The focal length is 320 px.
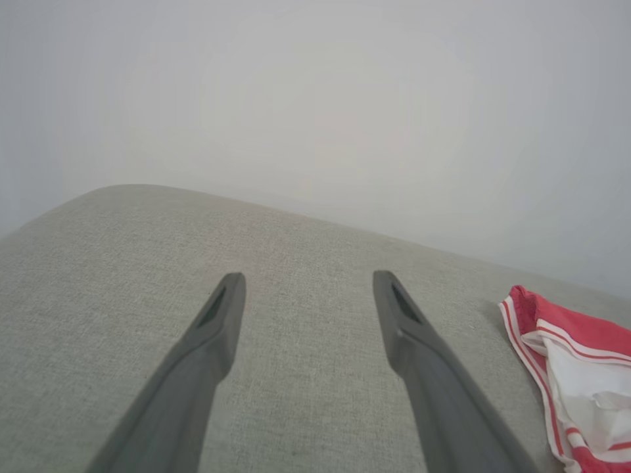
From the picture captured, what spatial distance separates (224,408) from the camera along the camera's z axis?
0.189 metres

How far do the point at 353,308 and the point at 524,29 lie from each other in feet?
1.550

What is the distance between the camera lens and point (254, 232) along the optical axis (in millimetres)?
357

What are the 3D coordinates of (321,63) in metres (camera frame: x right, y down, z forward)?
(0.010, -0.266, 0.485)

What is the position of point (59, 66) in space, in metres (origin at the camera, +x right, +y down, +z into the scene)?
(-0.430, -0.285, 0.510)

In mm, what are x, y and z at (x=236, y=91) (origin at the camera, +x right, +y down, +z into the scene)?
(-128, -236, 515)

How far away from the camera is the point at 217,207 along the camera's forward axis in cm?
39.7

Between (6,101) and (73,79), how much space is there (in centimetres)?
15.8

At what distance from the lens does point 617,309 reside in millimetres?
368

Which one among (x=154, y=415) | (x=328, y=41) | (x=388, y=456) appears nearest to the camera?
(x=154, y=415)

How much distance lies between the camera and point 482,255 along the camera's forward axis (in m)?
0.633

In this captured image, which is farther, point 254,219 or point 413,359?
point 254,219

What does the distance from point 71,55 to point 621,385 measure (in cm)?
80.1

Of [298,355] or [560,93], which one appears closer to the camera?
[298,355]

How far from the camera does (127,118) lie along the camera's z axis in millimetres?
550

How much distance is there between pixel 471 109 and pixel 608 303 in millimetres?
327

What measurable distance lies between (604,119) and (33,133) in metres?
1.000

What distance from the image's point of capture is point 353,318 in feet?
0.877

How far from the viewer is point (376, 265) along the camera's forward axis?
0.346 meters

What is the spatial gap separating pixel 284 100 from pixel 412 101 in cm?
20.5

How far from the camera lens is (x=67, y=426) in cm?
16.3

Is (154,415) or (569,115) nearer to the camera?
(154,415)

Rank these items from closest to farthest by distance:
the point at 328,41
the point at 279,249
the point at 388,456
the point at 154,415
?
the point at 154,415 < the point at 388,456 < the point at 279,249 < the point at 328,41
